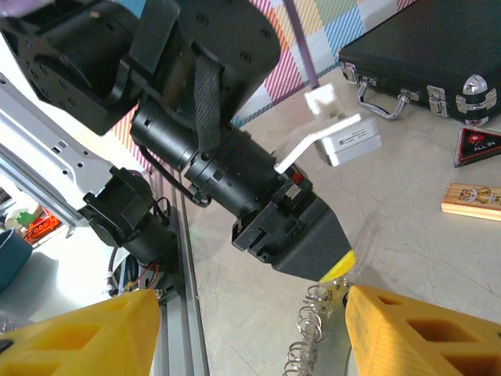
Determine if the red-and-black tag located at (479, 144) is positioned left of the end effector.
No
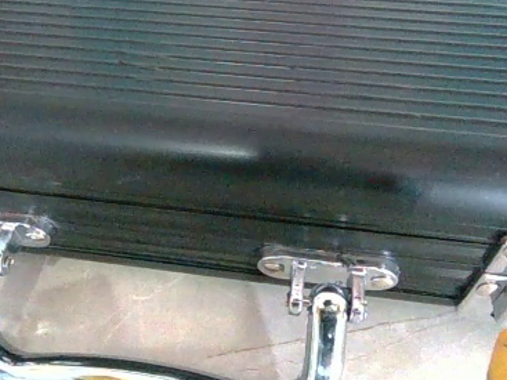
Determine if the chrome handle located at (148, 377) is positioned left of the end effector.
Yes
